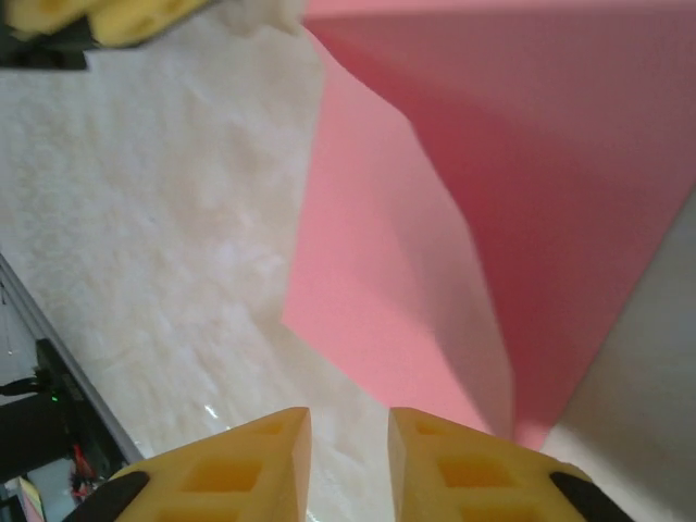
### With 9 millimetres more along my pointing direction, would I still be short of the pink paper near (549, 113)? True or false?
True.

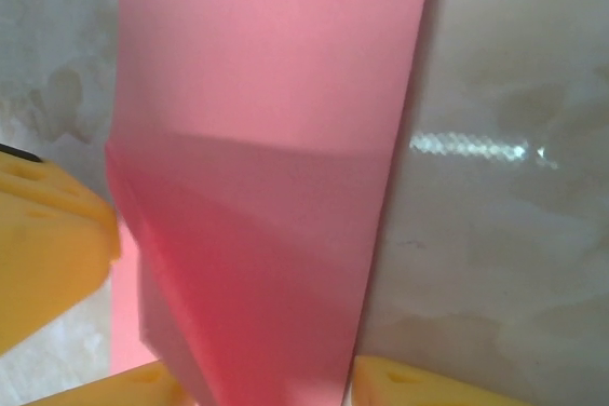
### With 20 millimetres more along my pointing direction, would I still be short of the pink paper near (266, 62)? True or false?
True.

